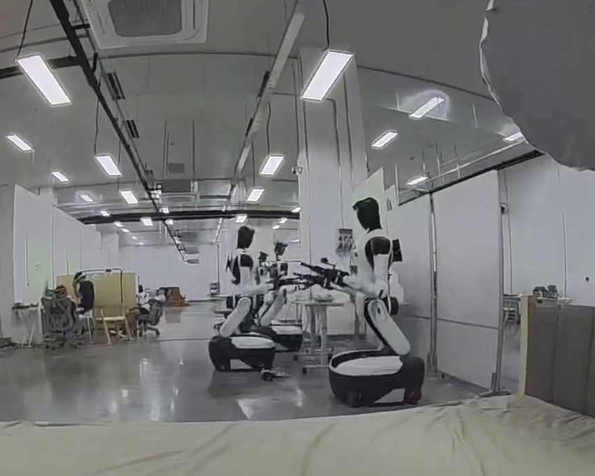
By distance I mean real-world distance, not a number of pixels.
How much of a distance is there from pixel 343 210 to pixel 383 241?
13.095 feet

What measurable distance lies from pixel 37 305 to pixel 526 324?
24.108ft

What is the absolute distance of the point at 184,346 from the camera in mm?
5959

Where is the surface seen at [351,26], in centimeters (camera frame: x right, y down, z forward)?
(97.4, -367.3, 620.9)

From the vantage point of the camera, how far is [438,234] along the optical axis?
3674 mm

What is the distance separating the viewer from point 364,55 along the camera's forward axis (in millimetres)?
7211

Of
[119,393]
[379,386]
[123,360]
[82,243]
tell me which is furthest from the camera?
[82,243]

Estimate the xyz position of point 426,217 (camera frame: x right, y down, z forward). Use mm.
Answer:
(1304, -252, 3895)

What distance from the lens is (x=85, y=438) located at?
0.841m

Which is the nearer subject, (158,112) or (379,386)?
(379,386)

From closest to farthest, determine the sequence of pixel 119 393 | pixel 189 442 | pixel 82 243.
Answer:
pixel 189 442 < pixel 119 393 < pixel 82 243

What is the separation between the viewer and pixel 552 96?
4.345 ft

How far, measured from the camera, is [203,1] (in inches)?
115.25

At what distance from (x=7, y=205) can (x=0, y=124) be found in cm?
286.8

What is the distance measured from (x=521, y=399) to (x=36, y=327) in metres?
7.367

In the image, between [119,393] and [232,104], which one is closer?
[119,393]

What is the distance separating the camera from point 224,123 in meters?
9.217

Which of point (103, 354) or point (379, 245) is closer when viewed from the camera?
point (379, 245)

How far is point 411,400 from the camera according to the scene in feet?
8.780

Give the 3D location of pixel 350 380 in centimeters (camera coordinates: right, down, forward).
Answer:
(39.7, 100.6, 266.4)

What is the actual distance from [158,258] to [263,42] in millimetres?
4951

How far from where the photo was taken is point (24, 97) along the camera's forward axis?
667.9 centimetres

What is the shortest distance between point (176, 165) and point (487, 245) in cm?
785.0
